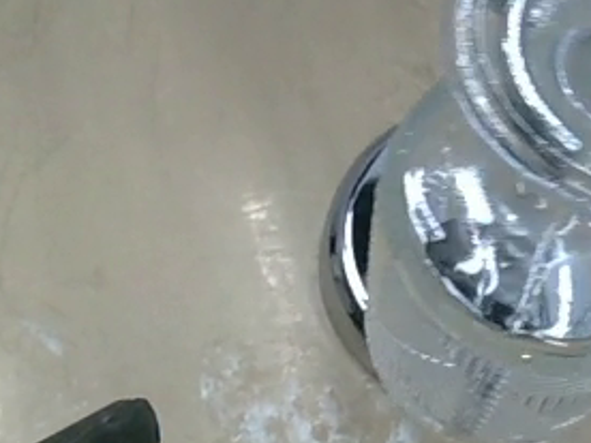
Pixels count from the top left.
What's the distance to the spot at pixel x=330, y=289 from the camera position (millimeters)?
The depth is 346 mm.
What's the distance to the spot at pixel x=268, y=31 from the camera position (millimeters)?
The depth is 424 mm.
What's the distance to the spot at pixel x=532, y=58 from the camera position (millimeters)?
The depth is 116 mm.
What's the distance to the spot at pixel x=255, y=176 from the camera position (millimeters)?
The depth is 384 mm.
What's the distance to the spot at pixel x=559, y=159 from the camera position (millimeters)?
The depth is 108 mm.
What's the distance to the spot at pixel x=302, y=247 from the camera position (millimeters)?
The depth is 367 mm.
